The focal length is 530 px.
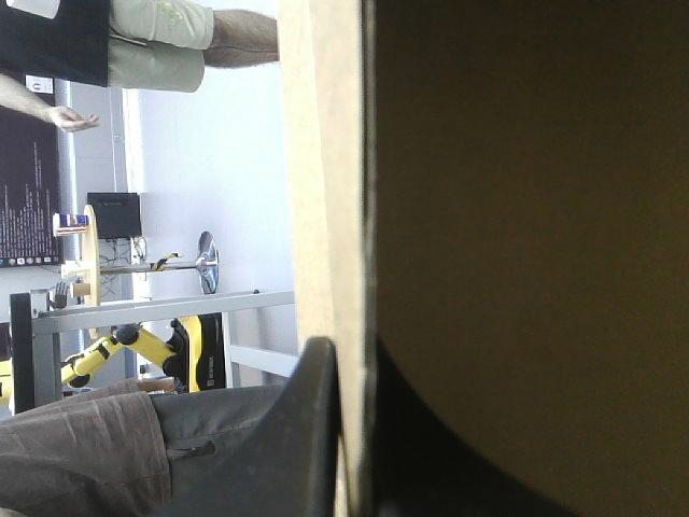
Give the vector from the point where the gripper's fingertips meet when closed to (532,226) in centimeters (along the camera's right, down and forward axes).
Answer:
(4.8, -3.3, 1.9)

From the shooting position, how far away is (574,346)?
0.460 ft

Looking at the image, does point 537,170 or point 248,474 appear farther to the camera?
point 537,170

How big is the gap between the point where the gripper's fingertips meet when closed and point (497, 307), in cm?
4.5

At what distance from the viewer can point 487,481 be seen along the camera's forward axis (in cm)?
6.4

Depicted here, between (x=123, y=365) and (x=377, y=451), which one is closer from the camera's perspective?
(x=377, y=451)

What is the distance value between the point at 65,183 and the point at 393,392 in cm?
418.2

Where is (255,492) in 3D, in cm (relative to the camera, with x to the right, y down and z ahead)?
(-1.0, 3.1, 6.3)

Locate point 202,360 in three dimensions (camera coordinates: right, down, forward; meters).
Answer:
(-0.612, 0.573, 2.382)

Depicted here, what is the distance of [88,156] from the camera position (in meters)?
3.90

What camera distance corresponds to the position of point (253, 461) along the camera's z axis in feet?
0.23

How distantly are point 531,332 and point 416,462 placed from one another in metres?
0.08

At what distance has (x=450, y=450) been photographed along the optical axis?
0.237 ft

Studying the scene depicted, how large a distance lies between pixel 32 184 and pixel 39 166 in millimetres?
140

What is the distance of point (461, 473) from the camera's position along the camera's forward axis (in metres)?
0.07

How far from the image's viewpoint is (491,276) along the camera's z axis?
0.14m

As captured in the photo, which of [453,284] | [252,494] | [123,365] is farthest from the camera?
[123,365]

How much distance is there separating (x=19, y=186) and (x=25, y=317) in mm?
2913

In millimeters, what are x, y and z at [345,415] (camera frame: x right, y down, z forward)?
(1, 33, 95)

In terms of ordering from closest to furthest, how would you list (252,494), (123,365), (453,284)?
(252,494) → (453,284) → (123,365)

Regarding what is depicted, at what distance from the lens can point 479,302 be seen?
138 millimetres

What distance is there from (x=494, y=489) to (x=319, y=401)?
0.106 feet

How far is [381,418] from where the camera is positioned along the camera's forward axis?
3.20 inches

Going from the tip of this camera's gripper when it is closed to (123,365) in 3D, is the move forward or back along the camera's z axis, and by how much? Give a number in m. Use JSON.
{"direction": "forward", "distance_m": 2.944}

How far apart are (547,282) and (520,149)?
0.116 ft

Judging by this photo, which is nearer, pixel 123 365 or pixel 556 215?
pixel 556 215
